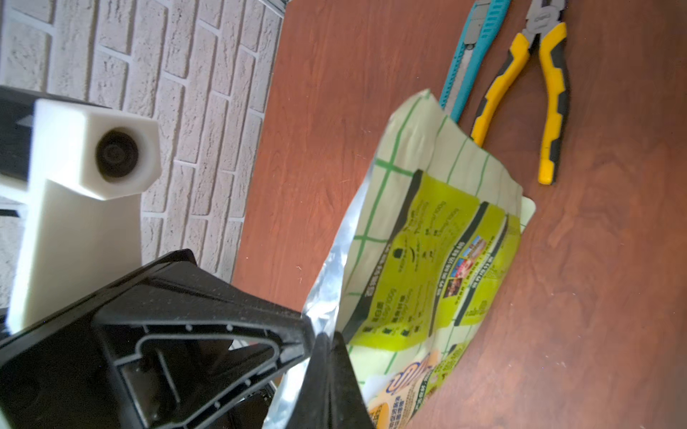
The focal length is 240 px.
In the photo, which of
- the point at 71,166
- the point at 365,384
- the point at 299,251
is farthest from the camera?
the point at 299,251

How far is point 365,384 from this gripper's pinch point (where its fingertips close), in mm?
32

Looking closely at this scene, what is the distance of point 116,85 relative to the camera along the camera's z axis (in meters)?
0.44

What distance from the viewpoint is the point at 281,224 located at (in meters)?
0.49

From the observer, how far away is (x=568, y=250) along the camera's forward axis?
19.3cm

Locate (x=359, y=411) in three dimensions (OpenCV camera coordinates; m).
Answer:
(0.007, 0.046, 0.059)

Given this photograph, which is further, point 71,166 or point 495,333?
point 495,333

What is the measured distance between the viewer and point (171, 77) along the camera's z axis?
0.49m

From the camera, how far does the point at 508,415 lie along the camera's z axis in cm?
20.9

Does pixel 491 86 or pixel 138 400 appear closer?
pixel 138 400

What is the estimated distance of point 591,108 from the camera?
19.2cm

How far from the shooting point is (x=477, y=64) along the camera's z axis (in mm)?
249

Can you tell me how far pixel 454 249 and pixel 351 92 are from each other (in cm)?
32.3

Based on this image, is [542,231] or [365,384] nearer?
[365,384]

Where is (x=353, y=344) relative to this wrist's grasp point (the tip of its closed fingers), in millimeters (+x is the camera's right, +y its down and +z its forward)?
(8, 0, 2)

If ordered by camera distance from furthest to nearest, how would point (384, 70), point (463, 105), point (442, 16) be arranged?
point (384, 70), point (442, 16), point (463, 105)

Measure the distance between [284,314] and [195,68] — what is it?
59.8 cm

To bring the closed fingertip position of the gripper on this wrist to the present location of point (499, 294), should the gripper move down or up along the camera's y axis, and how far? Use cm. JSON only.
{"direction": "down", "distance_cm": 2.1}

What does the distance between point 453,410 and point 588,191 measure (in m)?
0.22

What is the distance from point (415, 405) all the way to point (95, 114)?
9.27 inches

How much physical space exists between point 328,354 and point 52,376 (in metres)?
0.10

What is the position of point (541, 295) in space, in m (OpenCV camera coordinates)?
(0.177, 0.066, 0.202)

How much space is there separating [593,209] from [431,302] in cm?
16.6

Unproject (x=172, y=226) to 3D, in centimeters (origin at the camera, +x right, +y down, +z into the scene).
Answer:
(-36.6, 3.4, 55.8)

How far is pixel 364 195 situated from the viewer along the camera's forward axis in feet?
0.28

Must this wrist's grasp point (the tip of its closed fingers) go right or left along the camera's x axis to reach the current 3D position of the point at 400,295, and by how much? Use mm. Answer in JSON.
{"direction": "right", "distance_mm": 31}

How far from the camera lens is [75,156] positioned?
3.40 inches
